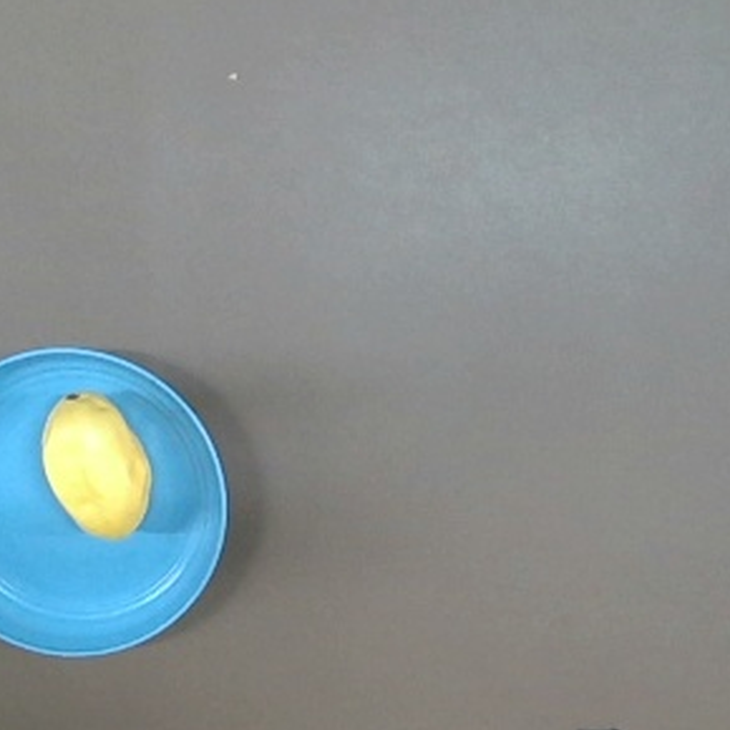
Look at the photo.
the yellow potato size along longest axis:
8.9cm
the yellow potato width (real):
5.4cm
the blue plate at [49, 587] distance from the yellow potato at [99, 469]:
12.2cm
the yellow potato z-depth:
55.6cm
